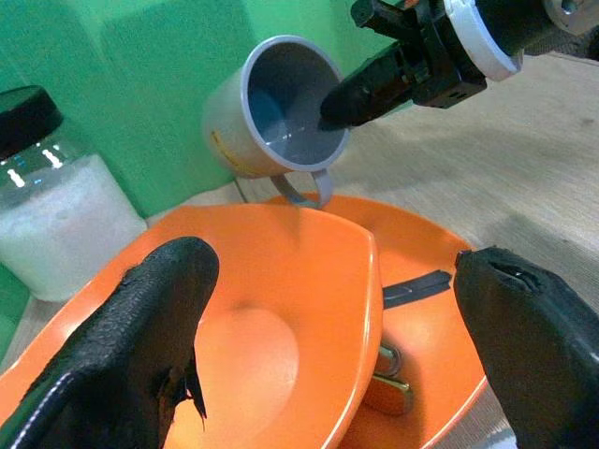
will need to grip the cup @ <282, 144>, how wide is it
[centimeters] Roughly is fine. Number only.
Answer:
9
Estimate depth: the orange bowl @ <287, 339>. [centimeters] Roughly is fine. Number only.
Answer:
23
